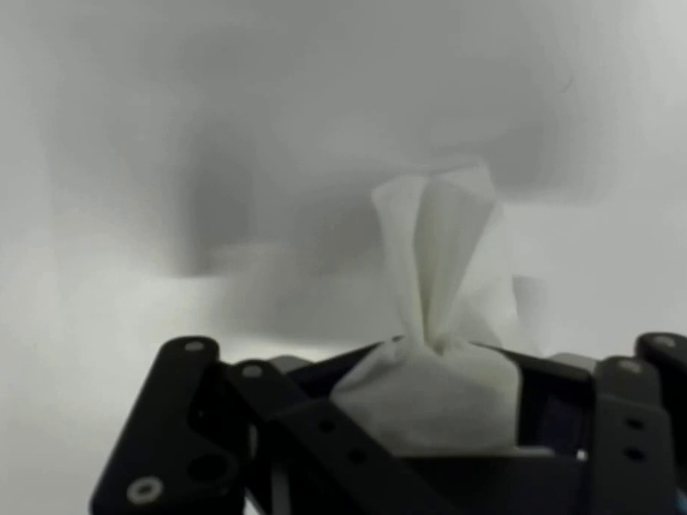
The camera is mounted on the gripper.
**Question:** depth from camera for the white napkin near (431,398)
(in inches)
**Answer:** roughly 4.3 in

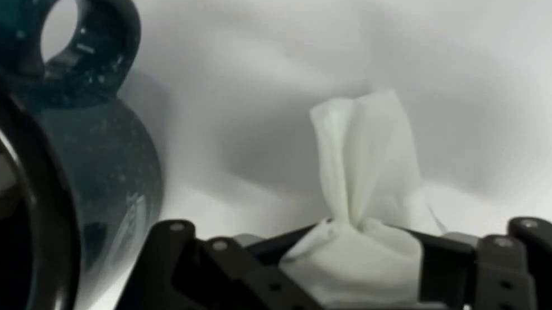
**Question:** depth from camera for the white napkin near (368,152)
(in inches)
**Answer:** roughly 5.6 in

